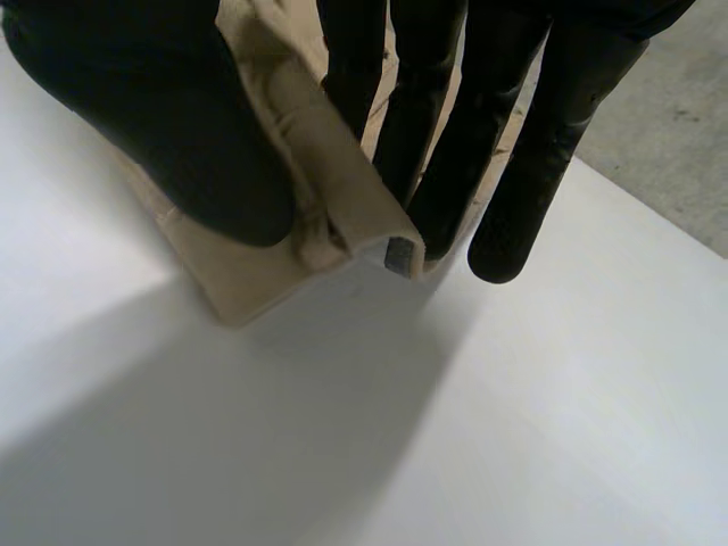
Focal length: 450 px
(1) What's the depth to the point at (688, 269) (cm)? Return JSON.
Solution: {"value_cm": 48.5}
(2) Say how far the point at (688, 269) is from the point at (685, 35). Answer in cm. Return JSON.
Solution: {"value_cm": 27.3}
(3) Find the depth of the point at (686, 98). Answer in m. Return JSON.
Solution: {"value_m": 0.535}
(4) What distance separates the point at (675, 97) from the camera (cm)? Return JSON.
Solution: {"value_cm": 53.9}
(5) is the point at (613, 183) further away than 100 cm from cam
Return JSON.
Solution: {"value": false}
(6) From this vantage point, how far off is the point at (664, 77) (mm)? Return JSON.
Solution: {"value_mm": 538}
